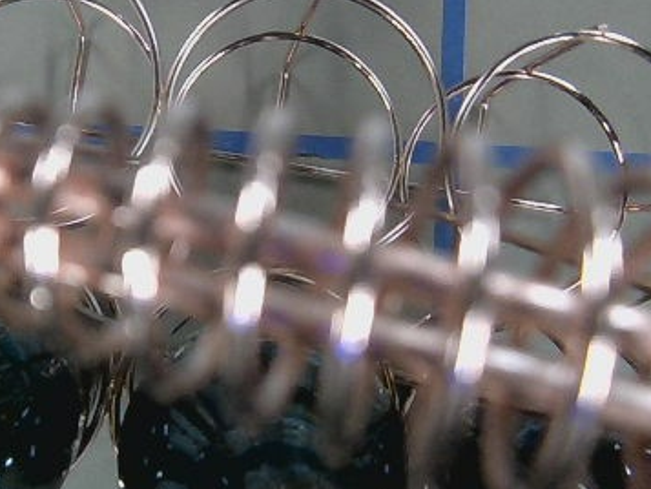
Q1. How far does the spot at (334, 176) lie from the point of view of this shot?
A1. 367 mm from the camera.

Q2. The spot at (155, 444) from the spot at (334, 176), distance?
A2. Best guess: 189 mm.

Q3. what is distance of the spot at (39, 179) to the camera
A3. Looks like 169 mm.

Q4. Do you think the spot at (155, 444) or the spot at (467, 358) is closer to the camera?
A4. It looks like the spot at (467, 358) is nearer.

